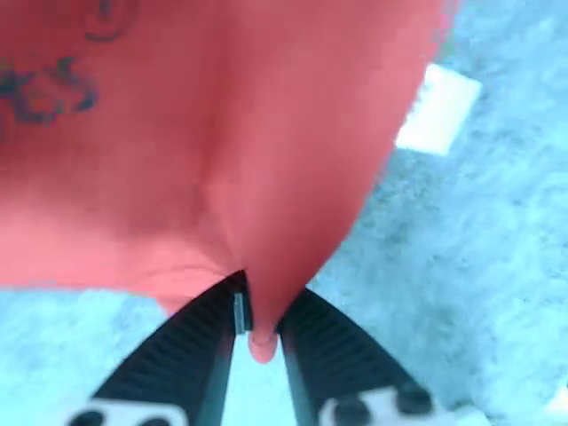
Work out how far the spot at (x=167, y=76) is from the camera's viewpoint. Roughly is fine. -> 11 cm
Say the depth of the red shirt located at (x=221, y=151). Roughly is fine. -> 12 cm
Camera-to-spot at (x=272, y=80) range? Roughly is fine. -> 10 cm
